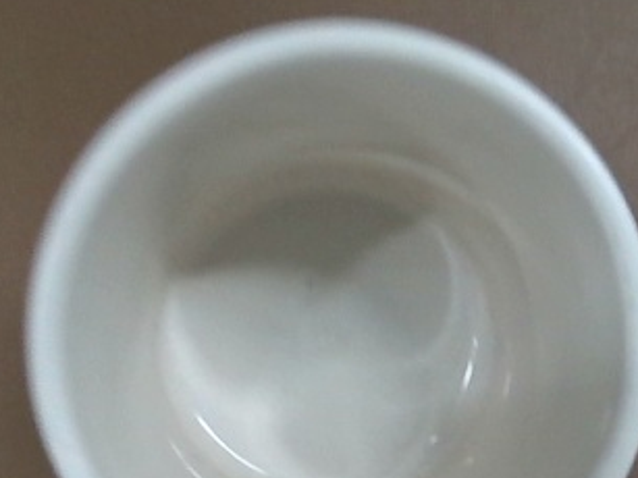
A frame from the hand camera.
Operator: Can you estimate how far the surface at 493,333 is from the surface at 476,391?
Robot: 16 millimetres or so.
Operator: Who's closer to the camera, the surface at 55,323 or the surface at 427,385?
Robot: I'd say the surface at 55,323.
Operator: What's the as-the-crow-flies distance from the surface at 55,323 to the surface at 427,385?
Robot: About 93 millimetres apart.
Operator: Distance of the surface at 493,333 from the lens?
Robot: Around 206 millimetres.
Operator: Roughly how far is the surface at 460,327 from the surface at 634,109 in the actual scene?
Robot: About 73 millimetres.
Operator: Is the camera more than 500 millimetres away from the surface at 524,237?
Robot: No.
